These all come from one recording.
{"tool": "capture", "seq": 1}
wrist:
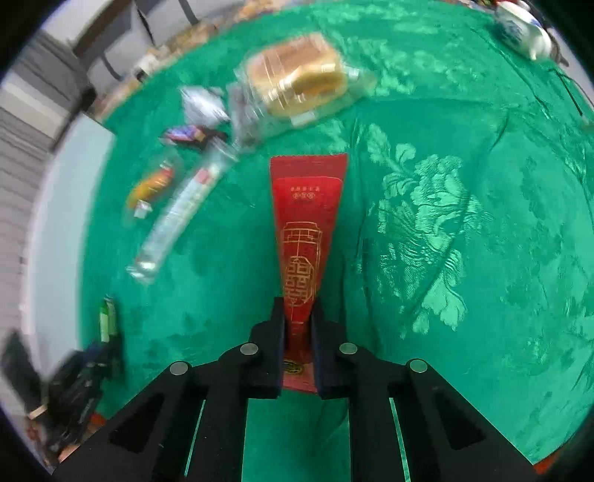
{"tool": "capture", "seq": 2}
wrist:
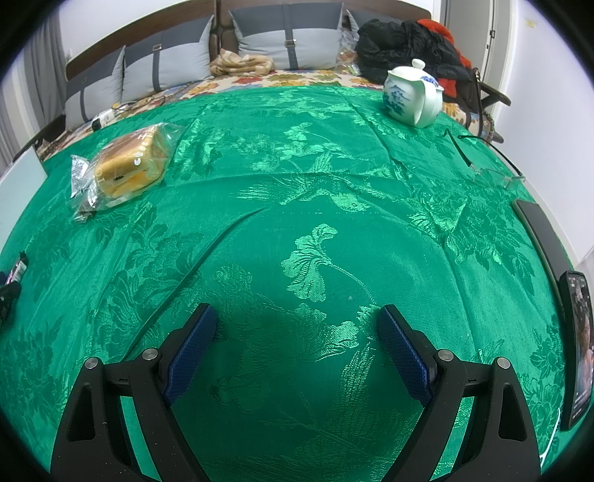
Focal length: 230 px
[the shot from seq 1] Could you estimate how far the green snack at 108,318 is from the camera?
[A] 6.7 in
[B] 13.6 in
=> [A] 6.7 in
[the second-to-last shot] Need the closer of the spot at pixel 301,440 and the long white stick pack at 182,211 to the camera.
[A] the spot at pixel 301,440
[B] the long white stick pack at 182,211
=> [A] the spot at pixel 301,440
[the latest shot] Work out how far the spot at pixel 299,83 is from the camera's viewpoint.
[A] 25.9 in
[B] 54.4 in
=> [A] 25.9 in
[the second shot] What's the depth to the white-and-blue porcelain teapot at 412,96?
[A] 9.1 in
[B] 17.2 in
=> [A] 9.1 in
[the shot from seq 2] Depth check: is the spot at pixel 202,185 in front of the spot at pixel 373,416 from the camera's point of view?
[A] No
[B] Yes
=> [A] No
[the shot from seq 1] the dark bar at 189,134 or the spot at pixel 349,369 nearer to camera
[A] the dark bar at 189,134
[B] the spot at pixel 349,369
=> [B] the spot at pixel 349,369
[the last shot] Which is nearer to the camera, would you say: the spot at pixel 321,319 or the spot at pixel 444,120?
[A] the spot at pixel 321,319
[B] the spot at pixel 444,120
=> [A] the spot at pixel 321,319
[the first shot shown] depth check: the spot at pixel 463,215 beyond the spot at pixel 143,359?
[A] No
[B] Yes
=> [A] No
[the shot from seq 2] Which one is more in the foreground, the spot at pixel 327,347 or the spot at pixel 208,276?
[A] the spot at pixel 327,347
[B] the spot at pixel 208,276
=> [A] the spot at pixel 327,347
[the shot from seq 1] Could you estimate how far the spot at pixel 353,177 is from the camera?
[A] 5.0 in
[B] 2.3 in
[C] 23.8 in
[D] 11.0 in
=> [A] 5.0 in
